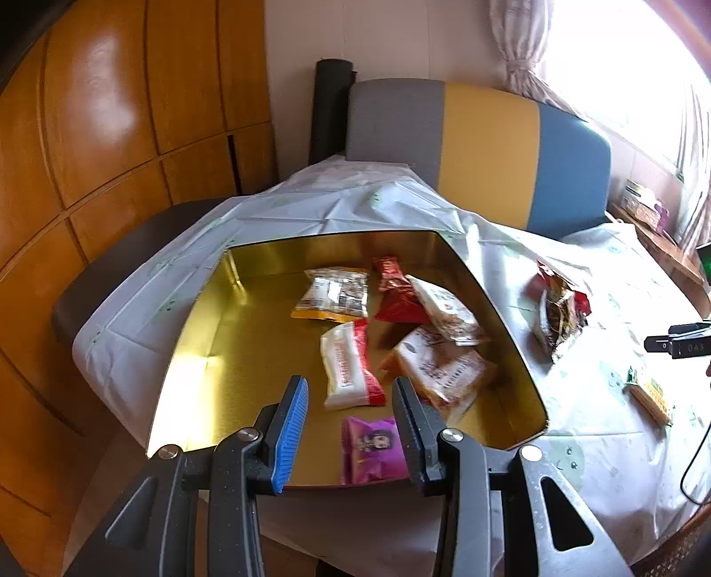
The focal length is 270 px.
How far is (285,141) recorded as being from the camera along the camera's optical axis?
1.26 metres

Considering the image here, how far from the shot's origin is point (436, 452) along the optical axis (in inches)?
2.78

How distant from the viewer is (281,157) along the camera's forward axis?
1.32 m

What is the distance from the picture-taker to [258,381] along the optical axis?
0.774ft

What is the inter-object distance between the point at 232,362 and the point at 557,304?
0.35 meters

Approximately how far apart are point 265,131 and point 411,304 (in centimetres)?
137.8

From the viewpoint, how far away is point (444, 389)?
19.0cm

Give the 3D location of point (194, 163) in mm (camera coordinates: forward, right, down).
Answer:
(803, -585, -554)

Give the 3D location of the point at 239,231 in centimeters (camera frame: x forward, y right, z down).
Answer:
(46.6, -20.4, -14.6)

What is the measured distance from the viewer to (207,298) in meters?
0.27

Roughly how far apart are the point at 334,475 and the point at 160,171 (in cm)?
99.1

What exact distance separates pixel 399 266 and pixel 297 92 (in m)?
1.33

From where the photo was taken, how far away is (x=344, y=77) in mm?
864

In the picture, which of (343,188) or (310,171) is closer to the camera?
(343,188)

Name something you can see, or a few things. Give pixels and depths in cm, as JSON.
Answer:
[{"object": "shallow gold metal tin", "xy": [209, 346], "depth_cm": 26.0}]

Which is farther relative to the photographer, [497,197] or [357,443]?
[497,197]

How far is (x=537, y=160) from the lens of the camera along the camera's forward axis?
72.0 centimetres
